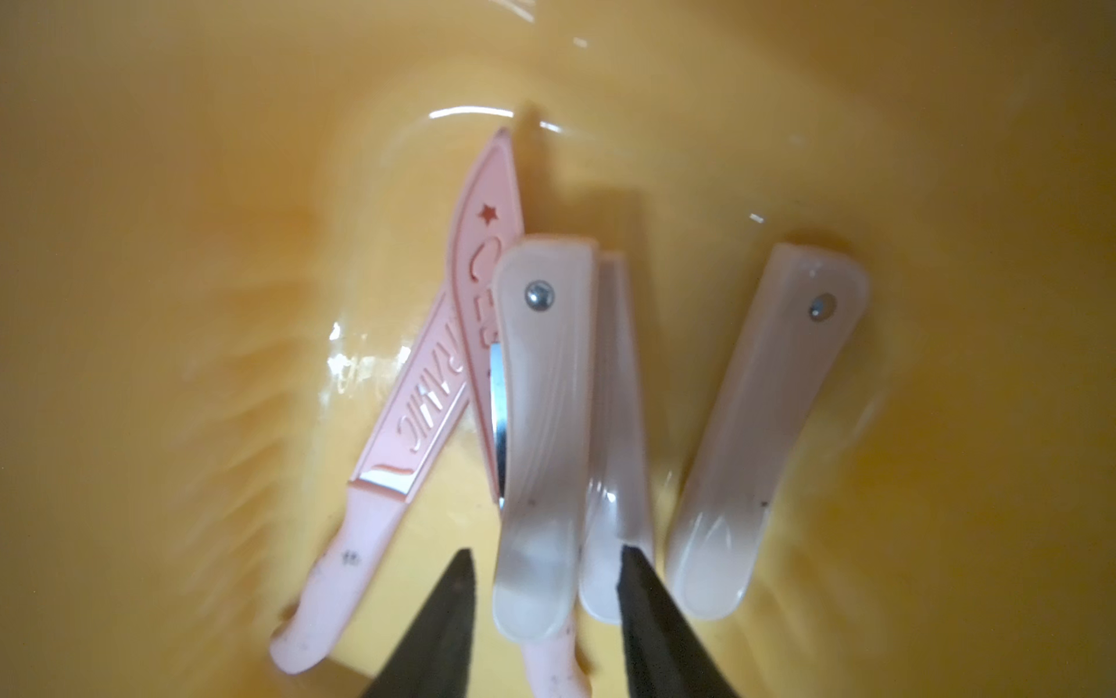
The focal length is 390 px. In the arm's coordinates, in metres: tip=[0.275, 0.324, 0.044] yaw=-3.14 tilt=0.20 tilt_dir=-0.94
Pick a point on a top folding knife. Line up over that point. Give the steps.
Top folding knife: at (547, 394)
Going straight down, the gripper lands at: (552, 571)
Offset right in the picture ~ -0.001 m
Offset up in the picture ~ 0.045 m
Picture right, in the arm's axes = (cos(yaw), sin(yaw)) = (cos(-3.14), sin(-3.14)) = (-1.000, -0.002)
Picture up, in the arm's axes = (-sin(yaw), cos(yaw)) = (0.002, -1.000)
Move = offset right * picture right + offset up * picture up = -0.001 * (-1.000, -0.002) + 0.045 * (0.002, -1.000) = (0.001, -0.045) m
New position = tip + move = (0.275, 0.324) + (0.001, -0.045) = (0.276, 0.279) m
Length of the move = sqrt(0.001**2 + (-0.045)**2) = 0.045 m
Lined up before the move (within 0.02 m)? 0.045 >= 0.02, so no
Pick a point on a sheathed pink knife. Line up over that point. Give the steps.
Sheathed pink knife: at (417, 411)
Going straight down, the gripper lands at: (552, 571)
Offset right in the picture ~ -0.038 m
Offset up in the picture ~ 0.031 m
Picture right, in the arm's axes = (cos(yaw), sin(yaw)) = (cos(-3.14), sin(-3.14)) = (-1.000, -0.002)
Picture up, in the arm's axes = (-sin(yaw), cos(yaw)) = (0.002, -1.000)
Move = offset right * picture right + offset up * picture up = -0.038 * (-1.000, -0.002) + 0.031 * (0.002, -1.000) = (0.038, -0.031) m
New position = tip + move = (0.275, 0.324) + (0.038, -0.031) = (0.313, 0.293) m
Length of the move = sqrt(0.038**2 + (-0.031)**2) = 0.049 m
Lined up before the move (within 0.02 m)? 0.049 >= 0.02, so no
